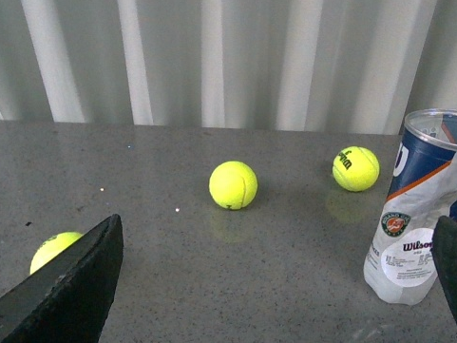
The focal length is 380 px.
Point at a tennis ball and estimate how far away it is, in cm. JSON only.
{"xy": [233, 183], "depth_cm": 50.6}
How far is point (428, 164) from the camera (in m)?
0.310
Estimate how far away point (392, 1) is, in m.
0.626
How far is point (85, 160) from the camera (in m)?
0.630
